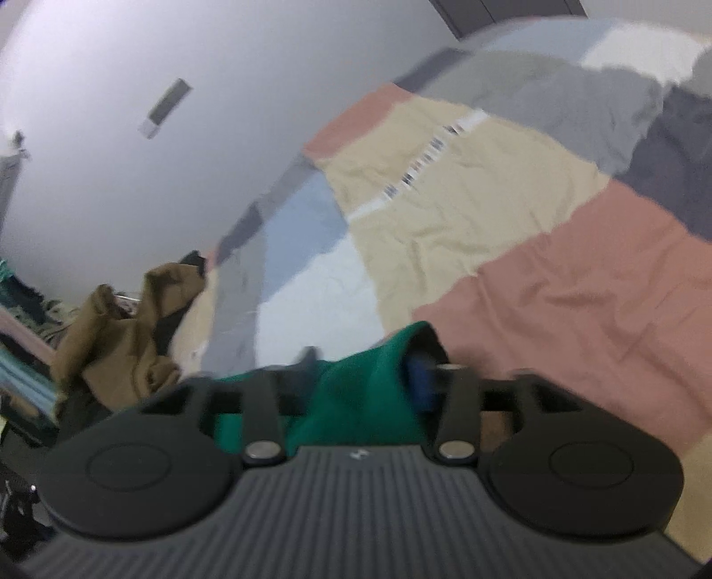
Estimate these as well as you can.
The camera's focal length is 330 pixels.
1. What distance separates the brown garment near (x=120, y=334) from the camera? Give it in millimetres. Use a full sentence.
The distance between the lens and the brown garment near (x=120, y=334) is 563 millimetres.
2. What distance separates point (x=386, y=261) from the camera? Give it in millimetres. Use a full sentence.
The distance between the lens and point (x=386, y=261) is 315 millimetres.
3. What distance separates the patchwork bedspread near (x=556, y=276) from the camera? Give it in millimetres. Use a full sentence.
The distance between the lens and the patchwork bedspread near (x=556, y=276) is 183 millimetres.
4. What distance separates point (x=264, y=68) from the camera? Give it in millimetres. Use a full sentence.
The distance between the lens and point (x=264, y=68) is 1370 millimetres.
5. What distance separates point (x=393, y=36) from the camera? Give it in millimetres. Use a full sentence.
The distance between the lens and point (x=393, y=36) is 1394 millimetres.
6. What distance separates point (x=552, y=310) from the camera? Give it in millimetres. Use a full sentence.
The distance between the lens and point (x=552, y=310) is 173 millimetres.
